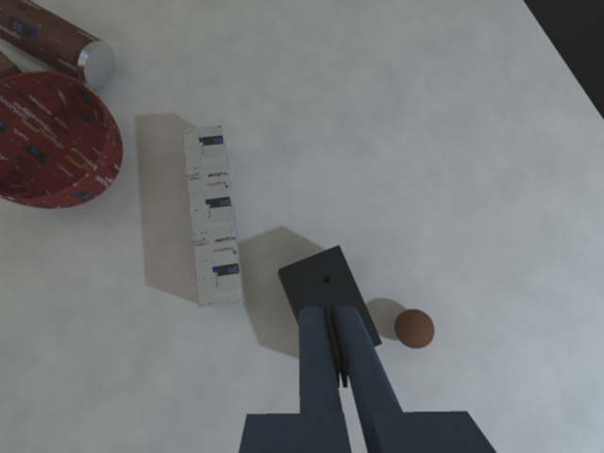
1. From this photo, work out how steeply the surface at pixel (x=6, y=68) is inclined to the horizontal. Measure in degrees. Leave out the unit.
90
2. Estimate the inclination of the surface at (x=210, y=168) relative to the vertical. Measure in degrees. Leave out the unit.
90
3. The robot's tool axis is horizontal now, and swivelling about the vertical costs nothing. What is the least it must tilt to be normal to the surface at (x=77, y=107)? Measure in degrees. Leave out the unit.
21
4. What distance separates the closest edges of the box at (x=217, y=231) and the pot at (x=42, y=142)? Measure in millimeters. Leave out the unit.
64
